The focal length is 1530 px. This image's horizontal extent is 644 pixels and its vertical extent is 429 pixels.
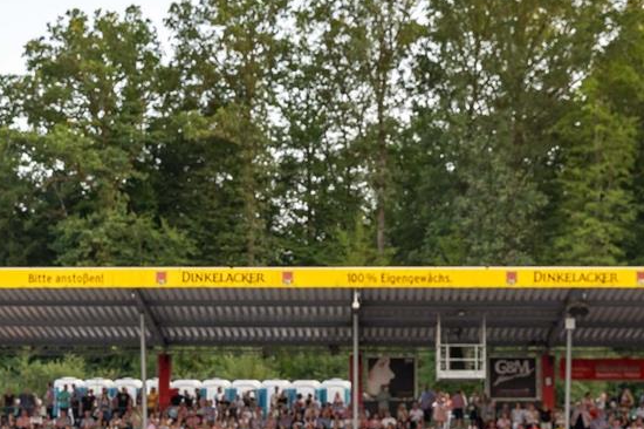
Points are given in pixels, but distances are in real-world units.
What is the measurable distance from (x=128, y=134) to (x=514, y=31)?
15.0m

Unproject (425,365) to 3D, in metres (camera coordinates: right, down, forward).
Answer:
(3.61, 5.25, 53.46)

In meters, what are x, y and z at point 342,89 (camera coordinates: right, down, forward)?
(0.79, -4.88, 60.49)

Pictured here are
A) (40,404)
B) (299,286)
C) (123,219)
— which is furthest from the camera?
(123,219)

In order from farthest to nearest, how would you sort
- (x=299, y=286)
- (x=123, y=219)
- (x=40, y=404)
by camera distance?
(x=123, y=219) → (x=40, y=404) → (x=299, y=286)

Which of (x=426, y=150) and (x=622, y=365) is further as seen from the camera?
(x=426, y=150)

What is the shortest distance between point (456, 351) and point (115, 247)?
25039 mm

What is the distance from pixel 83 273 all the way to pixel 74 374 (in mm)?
25581

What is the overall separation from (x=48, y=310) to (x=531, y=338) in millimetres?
10519

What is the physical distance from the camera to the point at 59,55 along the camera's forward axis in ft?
191

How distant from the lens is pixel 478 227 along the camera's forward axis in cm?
5690

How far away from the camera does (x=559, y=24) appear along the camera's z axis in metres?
59.2

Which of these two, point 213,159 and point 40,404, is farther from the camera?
point 213,159

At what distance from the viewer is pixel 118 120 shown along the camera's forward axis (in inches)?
2310

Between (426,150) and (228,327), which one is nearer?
(228,327)

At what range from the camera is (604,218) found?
56.7 meters

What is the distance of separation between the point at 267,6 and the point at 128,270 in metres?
32.8

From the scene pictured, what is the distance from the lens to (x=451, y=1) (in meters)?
59.2

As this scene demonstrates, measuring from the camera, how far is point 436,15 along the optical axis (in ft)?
197

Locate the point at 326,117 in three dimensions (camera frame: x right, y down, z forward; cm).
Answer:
(15, -380, 6059)

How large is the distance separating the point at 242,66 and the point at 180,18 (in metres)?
3.75

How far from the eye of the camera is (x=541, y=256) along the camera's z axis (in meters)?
57.2

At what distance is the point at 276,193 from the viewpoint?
5994 centimetres
